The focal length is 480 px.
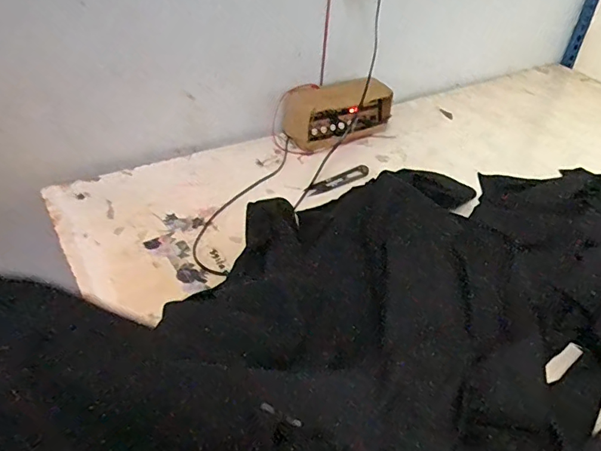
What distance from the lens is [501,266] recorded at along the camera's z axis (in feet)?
1.63

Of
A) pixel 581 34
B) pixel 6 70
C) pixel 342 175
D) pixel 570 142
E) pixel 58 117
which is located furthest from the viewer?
pixel 581 34

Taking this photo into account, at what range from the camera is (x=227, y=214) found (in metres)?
0.66

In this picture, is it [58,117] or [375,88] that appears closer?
[58,117]

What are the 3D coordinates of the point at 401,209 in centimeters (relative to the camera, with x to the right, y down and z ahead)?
(11.6, -1.8, 53.7)

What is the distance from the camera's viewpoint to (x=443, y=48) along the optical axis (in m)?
0.95

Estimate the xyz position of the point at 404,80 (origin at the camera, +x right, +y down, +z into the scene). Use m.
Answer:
(0.211, -0.291, 0.937)

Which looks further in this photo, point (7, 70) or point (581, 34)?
point (581, 34)

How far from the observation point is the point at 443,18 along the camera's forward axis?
2.975ft

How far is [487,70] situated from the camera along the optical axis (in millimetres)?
1058

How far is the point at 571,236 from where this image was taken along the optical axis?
0.53 meters

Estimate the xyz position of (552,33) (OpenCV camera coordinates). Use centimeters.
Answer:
(60.3, -46.1, 107.9)

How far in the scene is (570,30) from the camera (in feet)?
3.58

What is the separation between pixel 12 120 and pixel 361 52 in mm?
509

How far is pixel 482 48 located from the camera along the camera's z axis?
101.0 cm

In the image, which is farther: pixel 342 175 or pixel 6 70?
pixel 342 175

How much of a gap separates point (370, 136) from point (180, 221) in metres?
0.36

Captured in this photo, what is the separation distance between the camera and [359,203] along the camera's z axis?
1.857 feet

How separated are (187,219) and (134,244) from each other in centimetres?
7.0

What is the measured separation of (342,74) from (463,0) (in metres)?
0.32

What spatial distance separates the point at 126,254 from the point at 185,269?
0.08 metres

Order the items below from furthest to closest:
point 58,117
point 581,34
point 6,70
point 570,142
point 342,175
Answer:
point 581,34 > point 570,142 > point 342,175 > point 58,117 > point 6,70

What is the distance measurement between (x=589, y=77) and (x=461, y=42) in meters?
0.38
